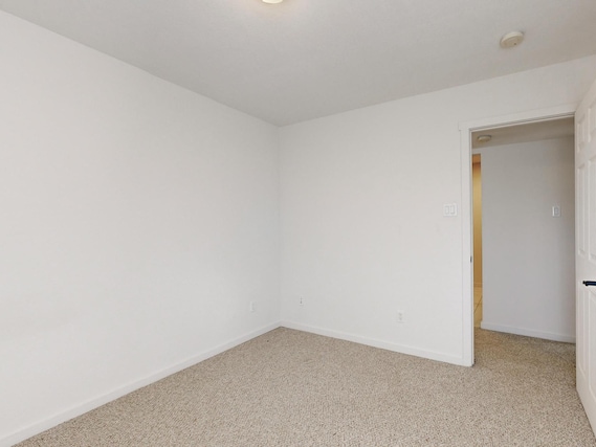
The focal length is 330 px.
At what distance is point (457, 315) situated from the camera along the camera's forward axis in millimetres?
2974

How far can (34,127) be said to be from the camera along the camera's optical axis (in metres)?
2.13

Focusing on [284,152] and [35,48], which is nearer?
[35,48]

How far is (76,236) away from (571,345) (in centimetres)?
466

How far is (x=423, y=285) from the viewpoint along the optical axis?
3.16m

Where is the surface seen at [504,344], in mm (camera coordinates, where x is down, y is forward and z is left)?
(1289, 3434, -2191)

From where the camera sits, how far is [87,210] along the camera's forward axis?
2379 millimetres

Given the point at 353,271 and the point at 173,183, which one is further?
the point at 353,271

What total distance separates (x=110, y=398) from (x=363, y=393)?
6.12 ft

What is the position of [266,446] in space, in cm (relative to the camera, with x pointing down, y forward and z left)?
(128, 190, 18)

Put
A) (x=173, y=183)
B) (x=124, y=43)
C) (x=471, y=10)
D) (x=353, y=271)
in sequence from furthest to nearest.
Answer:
(x=353, y=271)
(x=173, y=183)
(x=124, y=43)
(x=471, y=10)

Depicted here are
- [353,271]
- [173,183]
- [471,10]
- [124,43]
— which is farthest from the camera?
[353,271]

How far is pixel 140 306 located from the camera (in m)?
2.69

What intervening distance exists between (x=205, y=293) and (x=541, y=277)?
3773 mm

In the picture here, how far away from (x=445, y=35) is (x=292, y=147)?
2196 millimetres

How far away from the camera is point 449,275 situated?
9.87ft

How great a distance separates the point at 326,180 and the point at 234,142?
3.62ft

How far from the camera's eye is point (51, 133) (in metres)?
2.21

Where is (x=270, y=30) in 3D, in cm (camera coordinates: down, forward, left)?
(-124, 214, 17)

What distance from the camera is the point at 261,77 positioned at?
2.82 m

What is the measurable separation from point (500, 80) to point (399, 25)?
1.28m

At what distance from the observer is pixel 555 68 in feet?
8.31

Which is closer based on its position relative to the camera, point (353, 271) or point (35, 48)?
point (35, 48)
